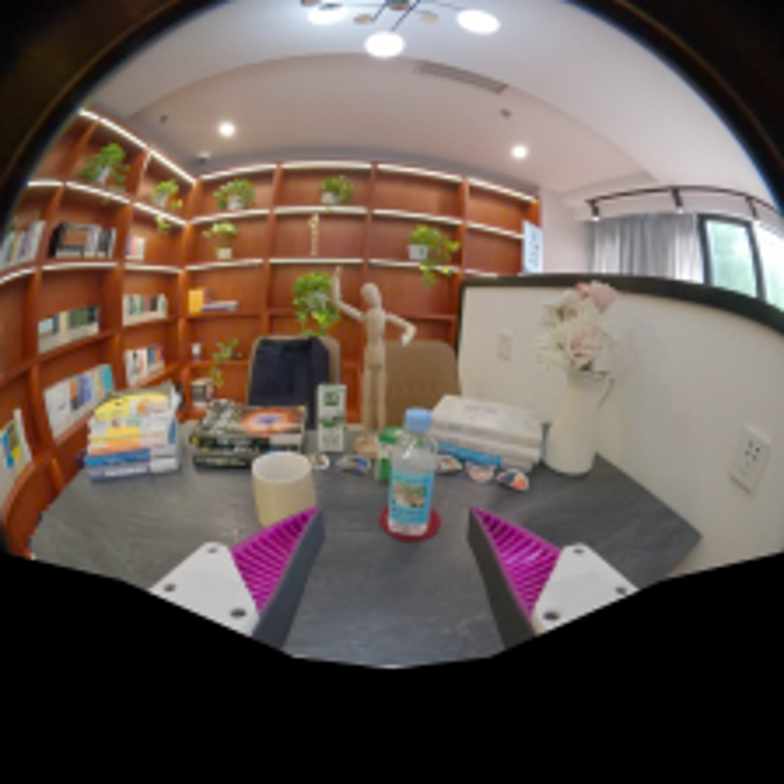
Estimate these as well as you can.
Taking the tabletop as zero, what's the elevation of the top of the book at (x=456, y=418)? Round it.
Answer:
About 8 centimetres
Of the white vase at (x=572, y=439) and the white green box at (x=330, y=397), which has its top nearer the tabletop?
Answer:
The white green box
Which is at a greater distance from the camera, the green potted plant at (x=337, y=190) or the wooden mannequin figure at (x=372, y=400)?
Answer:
The green potted plant
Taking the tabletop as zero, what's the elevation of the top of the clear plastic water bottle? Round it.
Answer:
About 17 centimetres
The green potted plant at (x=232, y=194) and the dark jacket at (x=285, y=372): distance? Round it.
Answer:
About 196 centimetres
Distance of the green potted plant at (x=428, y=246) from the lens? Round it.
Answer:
About 230 centimetres
